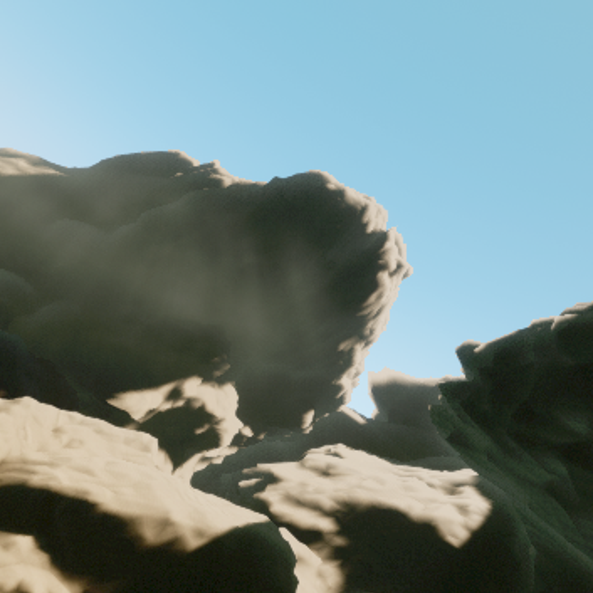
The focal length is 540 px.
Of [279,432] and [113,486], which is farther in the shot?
[279,432]

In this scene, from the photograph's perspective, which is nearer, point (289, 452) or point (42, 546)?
point (42, 546)

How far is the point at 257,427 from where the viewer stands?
44.8 meters

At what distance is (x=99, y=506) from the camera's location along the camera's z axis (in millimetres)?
10610

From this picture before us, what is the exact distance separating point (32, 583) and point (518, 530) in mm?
31019

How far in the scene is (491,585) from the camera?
29566 millimetres

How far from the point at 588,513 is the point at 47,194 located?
4657 centimetres

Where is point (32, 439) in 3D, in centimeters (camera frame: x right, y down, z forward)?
(-591, 317, 1229)

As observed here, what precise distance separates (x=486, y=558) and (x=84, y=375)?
24.6 metres

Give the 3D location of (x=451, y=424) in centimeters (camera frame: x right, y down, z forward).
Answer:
(462, 378, 1625)

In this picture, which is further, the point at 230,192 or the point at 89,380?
the point at 230,192

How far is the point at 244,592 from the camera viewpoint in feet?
34.9

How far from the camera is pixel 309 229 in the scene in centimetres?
4117

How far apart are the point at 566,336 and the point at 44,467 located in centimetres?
1052

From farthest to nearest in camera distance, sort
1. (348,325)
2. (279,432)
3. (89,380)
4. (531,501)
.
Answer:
(279,432) > (348,325) > (89,380) > (531,501)

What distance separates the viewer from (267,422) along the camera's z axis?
157 feet

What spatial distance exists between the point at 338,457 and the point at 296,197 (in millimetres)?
20401

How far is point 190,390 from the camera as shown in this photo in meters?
33.9

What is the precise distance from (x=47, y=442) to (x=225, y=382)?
25662mm

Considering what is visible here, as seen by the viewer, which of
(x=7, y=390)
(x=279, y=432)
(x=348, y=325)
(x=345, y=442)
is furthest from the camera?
(x=345, y=442)

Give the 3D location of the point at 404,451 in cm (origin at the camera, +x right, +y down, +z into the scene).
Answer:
(1137, 1618, 5767)

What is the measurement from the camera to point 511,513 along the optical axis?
3430 cm

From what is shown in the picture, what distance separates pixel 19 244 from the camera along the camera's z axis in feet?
137
